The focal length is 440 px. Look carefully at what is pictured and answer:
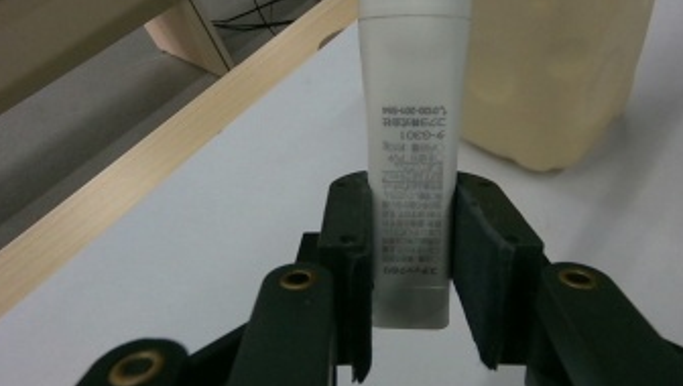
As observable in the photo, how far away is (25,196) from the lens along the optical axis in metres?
1.594

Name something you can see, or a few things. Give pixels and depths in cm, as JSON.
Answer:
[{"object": "white tube", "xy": [411, 139], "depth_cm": 9.0}]

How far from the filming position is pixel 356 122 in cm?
30.2

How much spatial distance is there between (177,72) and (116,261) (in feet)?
5.807

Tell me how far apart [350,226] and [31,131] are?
2.218 meters

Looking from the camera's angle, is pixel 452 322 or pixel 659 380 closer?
pixel 659 380

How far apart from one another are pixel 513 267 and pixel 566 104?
0.468 ft

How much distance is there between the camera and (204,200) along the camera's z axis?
0.971ft

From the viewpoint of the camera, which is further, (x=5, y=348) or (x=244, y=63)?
(x=244, y=63)

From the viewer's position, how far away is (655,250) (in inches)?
7.42

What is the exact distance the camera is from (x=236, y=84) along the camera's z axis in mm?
419

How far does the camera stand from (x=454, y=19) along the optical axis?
0.265 ft

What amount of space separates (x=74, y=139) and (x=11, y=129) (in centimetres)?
41.0

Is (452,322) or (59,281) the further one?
(59,281)

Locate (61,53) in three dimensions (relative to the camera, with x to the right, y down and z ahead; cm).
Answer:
(-82.7, -41.5, 135.3)

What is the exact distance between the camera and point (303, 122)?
319 millimetres

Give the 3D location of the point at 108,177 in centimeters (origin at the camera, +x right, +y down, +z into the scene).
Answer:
(-19.2, -1.3, 37.9)

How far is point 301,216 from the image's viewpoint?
263 mm
